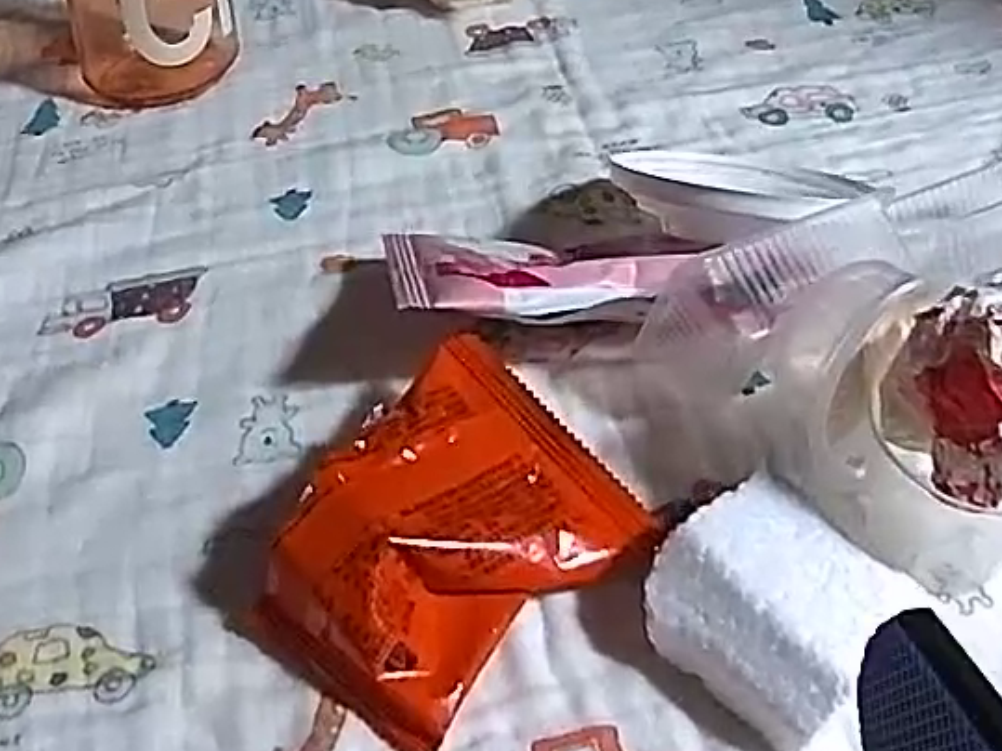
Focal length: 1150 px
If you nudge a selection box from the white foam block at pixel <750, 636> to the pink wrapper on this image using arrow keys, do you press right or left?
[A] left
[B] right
[A] left
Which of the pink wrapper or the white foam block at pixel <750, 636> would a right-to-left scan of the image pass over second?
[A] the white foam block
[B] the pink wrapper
[B] the pink wrapper
